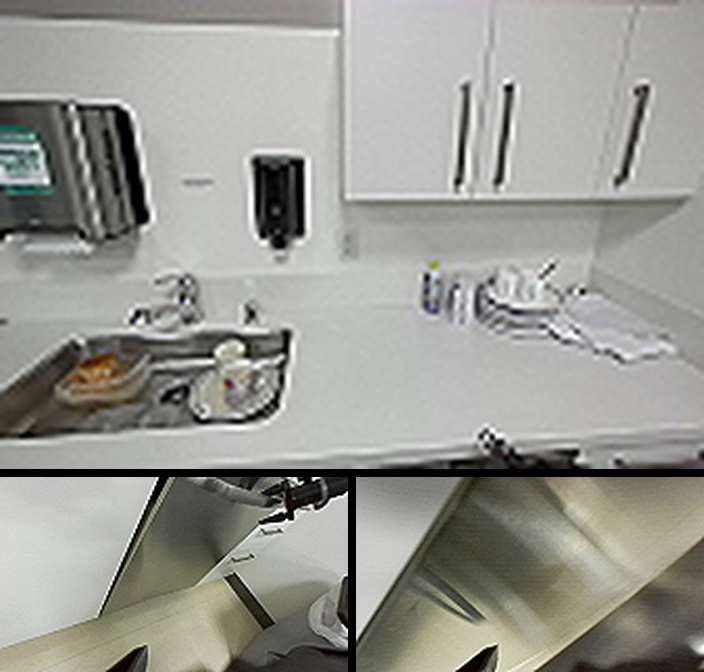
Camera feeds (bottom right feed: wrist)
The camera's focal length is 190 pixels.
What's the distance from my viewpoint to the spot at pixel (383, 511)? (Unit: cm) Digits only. 15.0
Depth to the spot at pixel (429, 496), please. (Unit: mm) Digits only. 155
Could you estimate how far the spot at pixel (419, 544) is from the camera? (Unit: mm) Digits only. 179
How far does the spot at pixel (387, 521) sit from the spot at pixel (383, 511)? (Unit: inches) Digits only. 0.4
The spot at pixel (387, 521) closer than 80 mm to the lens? nope
